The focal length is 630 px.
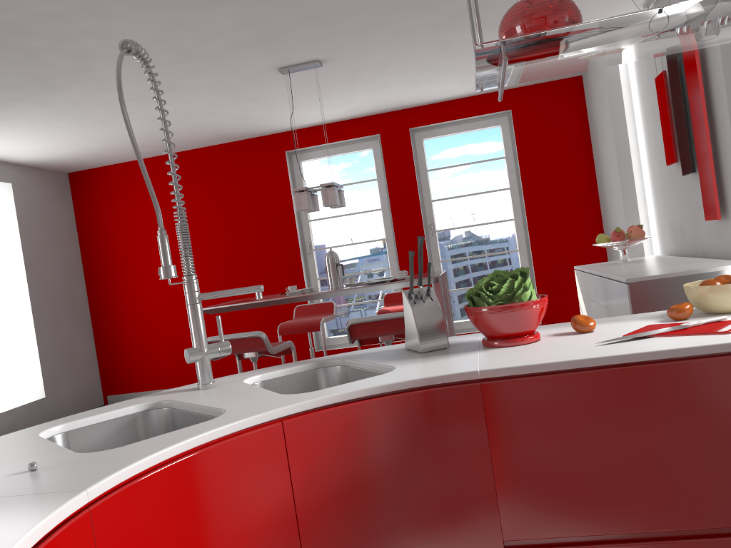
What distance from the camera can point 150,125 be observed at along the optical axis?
551 centimetres

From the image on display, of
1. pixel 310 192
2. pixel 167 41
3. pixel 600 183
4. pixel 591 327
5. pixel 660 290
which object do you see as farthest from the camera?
pixel 600 183

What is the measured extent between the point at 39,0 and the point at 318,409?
2662 millimetres

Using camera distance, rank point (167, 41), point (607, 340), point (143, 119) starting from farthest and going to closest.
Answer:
point (143, 119), point (167, 41), point (607, 340)

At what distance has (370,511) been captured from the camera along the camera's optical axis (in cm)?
142

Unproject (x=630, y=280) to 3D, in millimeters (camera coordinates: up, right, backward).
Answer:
(-34, 1332, -3179)

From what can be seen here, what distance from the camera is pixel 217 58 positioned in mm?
4101

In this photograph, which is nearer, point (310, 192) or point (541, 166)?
point (310, 192)

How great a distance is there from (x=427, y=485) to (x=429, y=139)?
531 cm

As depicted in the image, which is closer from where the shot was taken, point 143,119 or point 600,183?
point 143,119

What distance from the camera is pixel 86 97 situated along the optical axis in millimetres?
4503

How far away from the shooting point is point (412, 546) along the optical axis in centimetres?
144

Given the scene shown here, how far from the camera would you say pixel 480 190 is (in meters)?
6.33

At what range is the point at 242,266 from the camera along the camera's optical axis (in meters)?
6.69

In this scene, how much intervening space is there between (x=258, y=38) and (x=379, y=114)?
2623mm

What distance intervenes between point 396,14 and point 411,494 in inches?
124

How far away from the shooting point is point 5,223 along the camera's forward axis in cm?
615

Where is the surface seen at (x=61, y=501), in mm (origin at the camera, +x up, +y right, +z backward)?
(-331, -441, -920)

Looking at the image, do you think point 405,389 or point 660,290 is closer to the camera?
point 405,389

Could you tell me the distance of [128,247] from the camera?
22.7 feet

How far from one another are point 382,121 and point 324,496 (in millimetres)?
5370

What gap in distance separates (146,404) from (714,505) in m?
1.36

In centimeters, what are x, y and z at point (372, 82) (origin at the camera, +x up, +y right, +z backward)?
(157, 6, -519)
